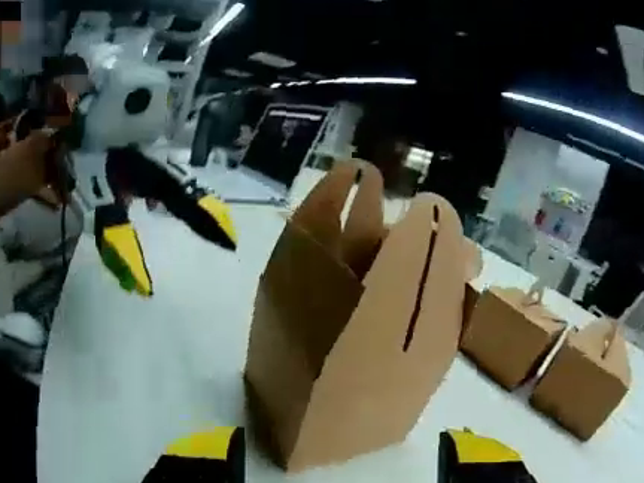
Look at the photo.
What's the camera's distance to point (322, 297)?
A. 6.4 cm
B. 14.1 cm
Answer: B
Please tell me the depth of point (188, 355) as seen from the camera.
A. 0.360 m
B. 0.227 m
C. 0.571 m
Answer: B
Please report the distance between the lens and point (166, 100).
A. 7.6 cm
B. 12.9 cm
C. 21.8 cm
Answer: C
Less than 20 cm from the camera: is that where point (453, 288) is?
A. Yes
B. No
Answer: A
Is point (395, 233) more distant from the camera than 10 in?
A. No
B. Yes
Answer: A
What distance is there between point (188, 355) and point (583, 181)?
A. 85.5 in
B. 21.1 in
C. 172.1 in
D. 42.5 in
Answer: C
